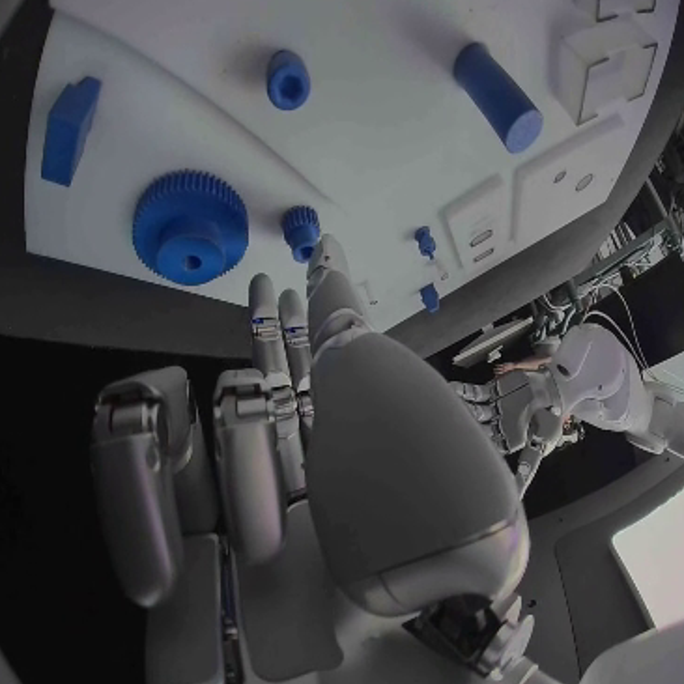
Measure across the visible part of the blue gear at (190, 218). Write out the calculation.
Actual size ≈ 4.9 cm
Endpoints: (190, 171), (190, 285)
Apparent size = 285 − 171 = 114 px
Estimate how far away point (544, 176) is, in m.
0.15
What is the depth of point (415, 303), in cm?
32.7
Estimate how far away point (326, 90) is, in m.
0.07
